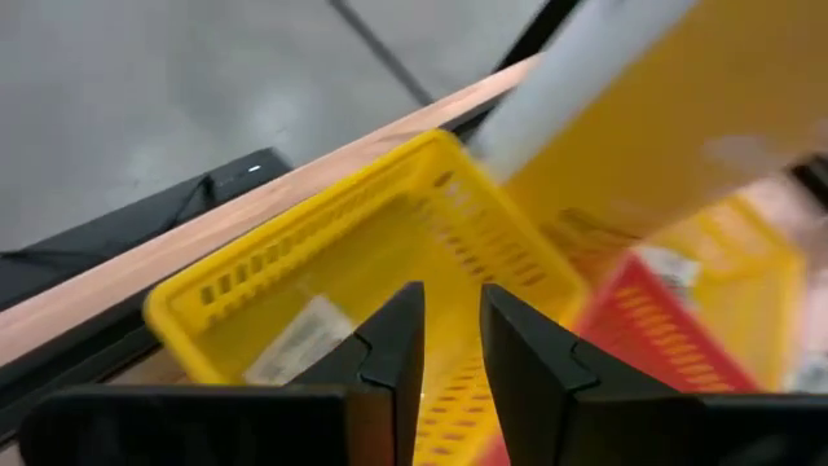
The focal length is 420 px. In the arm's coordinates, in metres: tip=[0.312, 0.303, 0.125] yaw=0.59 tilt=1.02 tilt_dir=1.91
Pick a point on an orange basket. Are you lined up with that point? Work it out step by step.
Orange basket: pixel (637, 324)
Going straight down, the gripper lands at: (350, 406)
Error right in the image: about 0.164 m
Error up in the image: about 0.056 m
Image right, in the arm's axes = (cos(yaw), sin(yaw)) = (cos(0.59), sin(0.59)) = (0.831, 0.556)
Image up, in the arm's axes = (-sin(yaw), cos(yaw)) = (-0.556, 0.831)
Move = error right * image right + error up * image up = 0.164 * (0.831, 0.556) + 0.056 * (-0.556, 0.831) = (0.105, 0.138) m
Goal = tip + move = (0.312, 0.303) + (0.105, 0.138) = (0.417, 0.441) m
Length of the move = sqrt(0.105^2 + 0.138^2) = 0.173 m
Lined up (within 0.02 m)? 0.173 >= 0.02, so no
